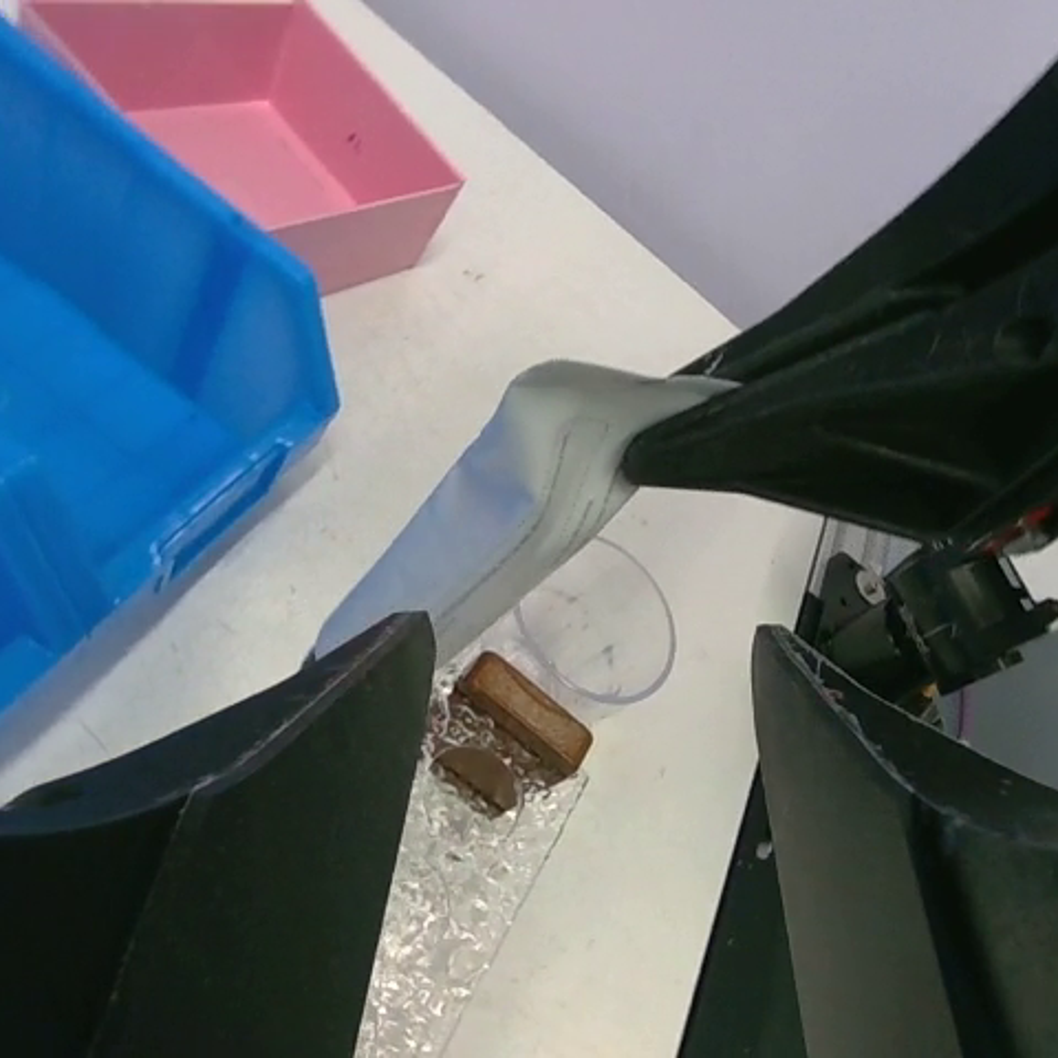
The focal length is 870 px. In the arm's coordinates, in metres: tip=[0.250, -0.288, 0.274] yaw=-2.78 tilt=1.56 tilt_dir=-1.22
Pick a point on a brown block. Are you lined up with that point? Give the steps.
Brown block: at (497, 688)
Where the gripper would land if lowered vertically: (234, 940)
Error right in the image ≈ 0.058 m
Error up in the image ≈ 0.085 m
Image right, in the arm's axes = (cos(yaw), sin(yaw)) = (cos(-2.78), sin(-2.78)) = (-0.935, -0.354)
Image up, in the arm's axes = (-sin(yaw), cos(yaw)) = (0.354, -0.935)
Move = error right · image right + error up · image up = 0.058 · (-0.935, -0.354) + 0.085 · (0.354, -0.935) = (-0.024, -0.100) m
New position = tip + move = (0.250, -0.288) + (-0.024, -0.100) = (0.226, -0.388) m
Length of the move = √((-0.024)² + (-0.100)²) = 0.103 m
Lined up (within 0.02 m)? 0.103 ≥ 0.02, so no
